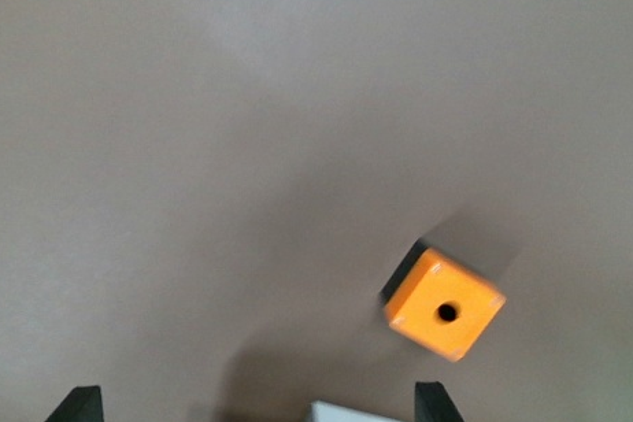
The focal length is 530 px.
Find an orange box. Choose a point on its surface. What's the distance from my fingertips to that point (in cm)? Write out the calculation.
Where the fingertips would meet: at (258, 393), depth ≈ 16.4 cm
Orange box: at (441, 307), depth ≈ 48.9 cm
Forward = object depth - fingertip depth = 48.9 - 16.4 = 32.5 cm
Right of the fingertips ≈ 14.8 cm
Down from the fingertips ≈ 3.9 cm
Straight-line distance = √(forward² + right² + down²) = √(32.5² + 14.8² + 3.9²) = 35.9 cm
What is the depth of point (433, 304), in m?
0.47
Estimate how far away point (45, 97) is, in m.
0.48
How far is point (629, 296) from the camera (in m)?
0.54
